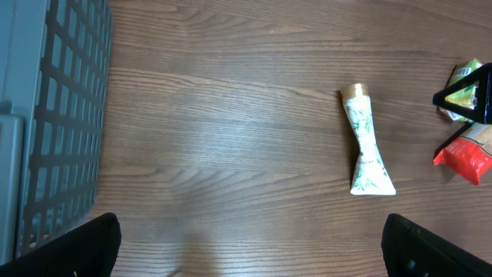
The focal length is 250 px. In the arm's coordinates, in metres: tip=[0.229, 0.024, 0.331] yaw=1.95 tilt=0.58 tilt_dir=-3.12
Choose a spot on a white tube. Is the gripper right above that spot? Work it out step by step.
White tube: at (371, 181)
Going straight down, the gripper lands at: (200, 174)
Gap right in the image ≈ 0.302 m
Gap up in the image ≈ -0.010 m
Image right, in the arm's axes = (cos(yaw), sin(yaw)) = (cos(1.95), sin(1.95)) = (-0.370, 0.929)
Image up, in the arm's axes = (-sin(yaw), cos(yaw)) = (-0.929, -0.370)
Move = gap right × image right + gap up × image up = 0.302 × (-0.370, 0.929) + (-0.010) × (-0.929, -0.370) = (-0.102, 0.284) m
New position = tip + move = (0.229, 0.024) + (-0.102, 0.284) = (0.127, 0.308) m
Length of the move = √((-0.102)² + 0.284²) = 0.302 m
Lined up (within 0.02 m)? 0.302 ≥ 0.02, so no
